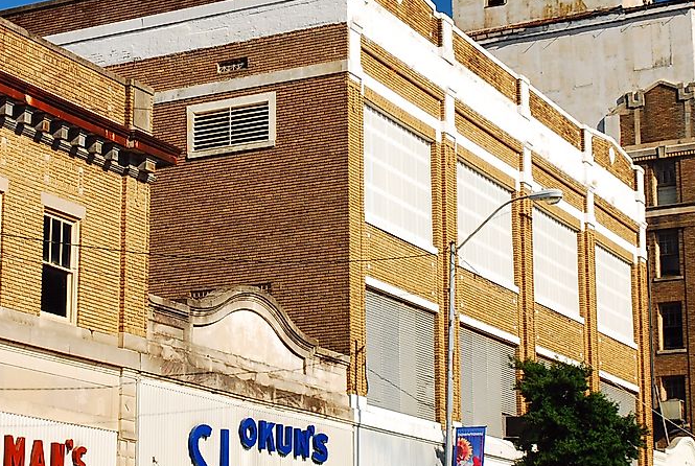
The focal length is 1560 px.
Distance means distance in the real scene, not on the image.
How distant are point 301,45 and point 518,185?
10823mm

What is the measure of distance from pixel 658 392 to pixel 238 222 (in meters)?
33.3

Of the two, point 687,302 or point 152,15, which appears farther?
point 687,302

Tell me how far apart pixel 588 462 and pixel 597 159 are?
17502 mm

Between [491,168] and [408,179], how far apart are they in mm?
5026

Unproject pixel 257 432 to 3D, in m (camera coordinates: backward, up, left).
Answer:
(-32.65, -4.18, 1.89)

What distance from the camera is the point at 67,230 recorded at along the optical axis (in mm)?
28740

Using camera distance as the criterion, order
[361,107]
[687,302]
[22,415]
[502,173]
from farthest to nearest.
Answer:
[687,302]
[502,173]
[361,107]
[22,415]

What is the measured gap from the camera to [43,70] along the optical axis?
94.2ft

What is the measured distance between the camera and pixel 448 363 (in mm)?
35695

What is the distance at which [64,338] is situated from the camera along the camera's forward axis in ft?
89.9

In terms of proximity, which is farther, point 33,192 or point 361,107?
point 361,107

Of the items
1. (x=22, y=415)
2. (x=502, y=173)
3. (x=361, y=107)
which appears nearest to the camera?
(x=22, y=415)

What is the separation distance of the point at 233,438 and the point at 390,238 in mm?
9254

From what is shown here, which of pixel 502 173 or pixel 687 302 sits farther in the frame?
pixel 687 302

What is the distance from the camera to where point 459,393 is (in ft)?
137

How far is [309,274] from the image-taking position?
3776cm

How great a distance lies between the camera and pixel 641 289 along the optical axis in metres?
56.9

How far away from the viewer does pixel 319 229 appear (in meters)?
37.8

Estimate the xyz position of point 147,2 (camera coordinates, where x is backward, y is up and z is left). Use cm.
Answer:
(-4136, 608, 527)

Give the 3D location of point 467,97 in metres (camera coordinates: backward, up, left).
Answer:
(-44.19, 3.80, -3.38)

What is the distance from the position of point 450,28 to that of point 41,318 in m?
19.6

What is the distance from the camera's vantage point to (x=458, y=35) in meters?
44.5
